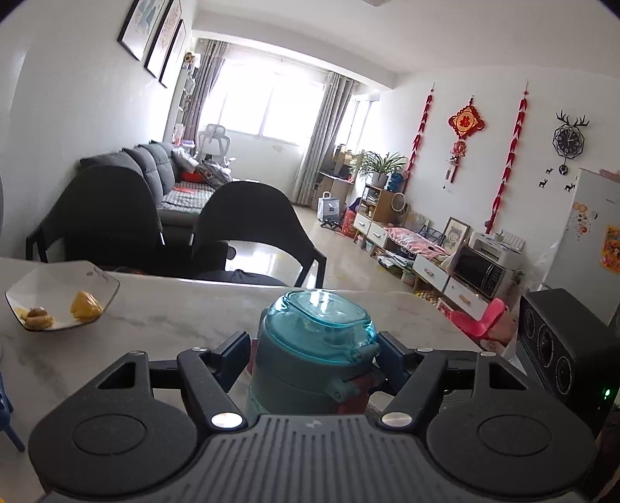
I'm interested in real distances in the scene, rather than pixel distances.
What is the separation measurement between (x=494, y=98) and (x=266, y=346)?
3.102 m

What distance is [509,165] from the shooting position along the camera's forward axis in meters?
2.011

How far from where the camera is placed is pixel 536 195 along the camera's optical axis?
70.56 inches

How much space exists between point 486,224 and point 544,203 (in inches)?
24.49

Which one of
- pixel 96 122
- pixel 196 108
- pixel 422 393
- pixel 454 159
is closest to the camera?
pixel 422 393

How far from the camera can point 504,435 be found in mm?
48

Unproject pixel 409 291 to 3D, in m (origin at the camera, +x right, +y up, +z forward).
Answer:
(0.884, -0.245, 2.677)

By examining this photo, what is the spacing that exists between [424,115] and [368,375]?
363.5 cm

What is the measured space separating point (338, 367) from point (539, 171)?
2.573 m

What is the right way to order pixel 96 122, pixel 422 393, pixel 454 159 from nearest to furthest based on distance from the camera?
pixel 422 393
pixel 96 122
pixel 454 159

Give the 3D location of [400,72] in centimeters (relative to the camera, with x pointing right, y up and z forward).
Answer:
(117.4, 272.6, 327.1)

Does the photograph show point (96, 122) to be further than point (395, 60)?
No

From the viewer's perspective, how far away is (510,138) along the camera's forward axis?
198.2 cm

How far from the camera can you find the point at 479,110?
2.251 m

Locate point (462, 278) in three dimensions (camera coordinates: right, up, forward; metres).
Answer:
(1.200, -0.102, 2.174)

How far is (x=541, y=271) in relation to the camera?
5.682ft

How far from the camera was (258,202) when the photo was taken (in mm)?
1133

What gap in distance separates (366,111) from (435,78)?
1.465 metres

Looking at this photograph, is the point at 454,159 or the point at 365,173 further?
the point at 365,173

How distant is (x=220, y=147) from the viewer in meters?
3.491

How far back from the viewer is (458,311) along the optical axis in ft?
7.059

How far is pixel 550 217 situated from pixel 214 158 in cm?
383.3

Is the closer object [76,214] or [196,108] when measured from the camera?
[76,214]
